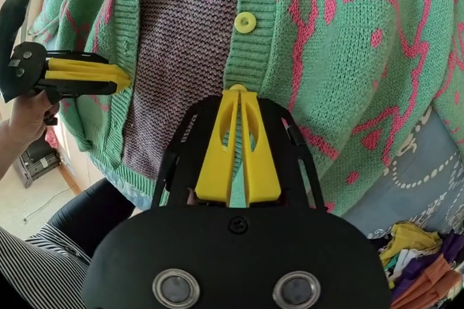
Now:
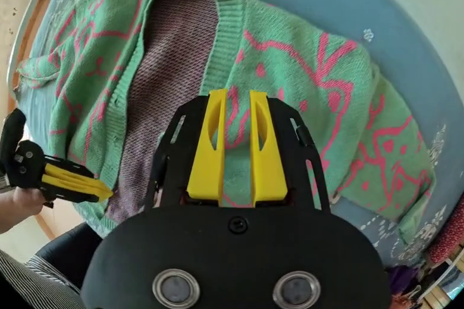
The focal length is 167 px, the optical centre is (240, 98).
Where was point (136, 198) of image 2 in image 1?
[155, 129]
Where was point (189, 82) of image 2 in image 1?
out of view
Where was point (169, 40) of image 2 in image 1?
out of view
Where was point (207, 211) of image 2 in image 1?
on the gripper
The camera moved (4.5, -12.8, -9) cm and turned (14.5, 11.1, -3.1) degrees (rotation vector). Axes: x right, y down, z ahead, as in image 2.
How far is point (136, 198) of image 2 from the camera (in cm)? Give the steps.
In image 1: (155, 129)
Lens distortion: too large to triangulate
Depth by eye ≈ 31.0 cm
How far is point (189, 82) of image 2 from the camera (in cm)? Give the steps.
In image 1: out of view, so can't triangulate
Depth by eye ≈ 29.8 cm
